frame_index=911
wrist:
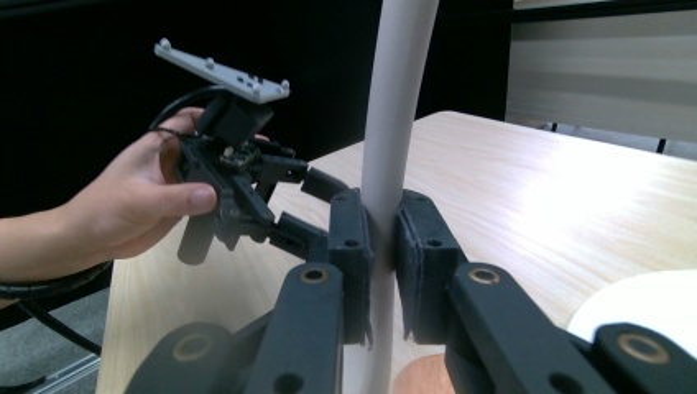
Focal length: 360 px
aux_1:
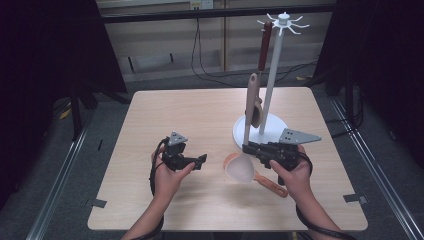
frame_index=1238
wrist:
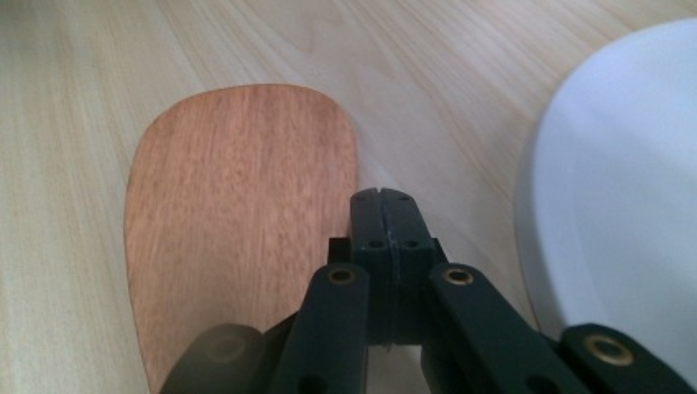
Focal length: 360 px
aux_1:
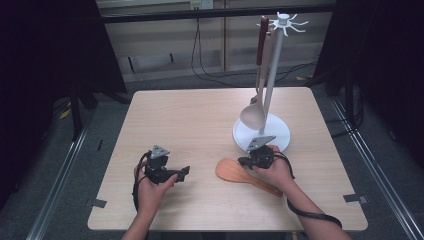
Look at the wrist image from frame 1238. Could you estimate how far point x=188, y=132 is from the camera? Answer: 13.2 cm.
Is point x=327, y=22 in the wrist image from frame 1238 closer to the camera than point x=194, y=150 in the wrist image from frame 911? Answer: Yes.
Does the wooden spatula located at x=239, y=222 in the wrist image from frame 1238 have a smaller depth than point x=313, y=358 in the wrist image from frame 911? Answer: No.
